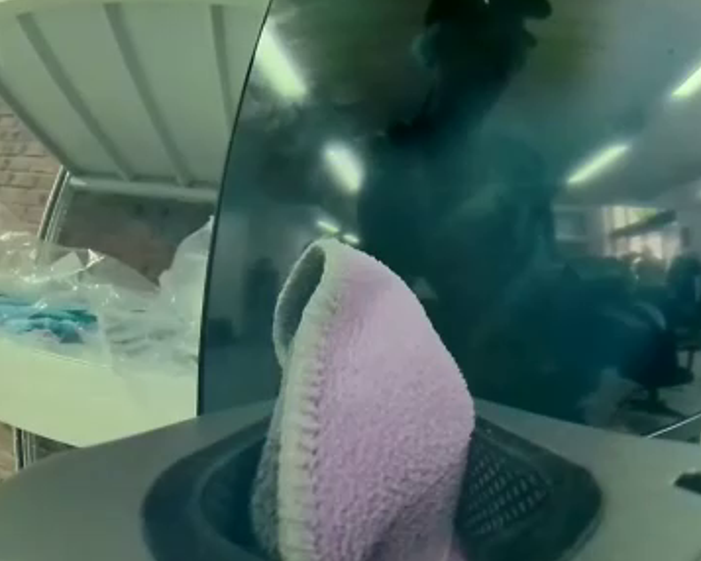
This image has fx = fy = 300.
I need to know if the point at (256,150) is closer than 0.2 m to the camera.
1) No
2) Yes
2) Yes
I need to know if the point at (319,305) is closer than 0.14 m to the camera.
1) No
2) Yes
2) Yes
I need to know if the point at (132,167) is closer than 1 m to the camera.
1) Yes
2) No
1) Yes
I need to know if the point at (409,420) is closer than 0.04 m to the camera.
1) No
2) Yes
1) No
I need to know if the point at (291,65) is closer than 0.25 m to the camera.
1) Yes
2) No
1) Yes
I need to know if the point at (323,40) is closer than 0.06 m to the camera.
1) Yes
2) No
2) No
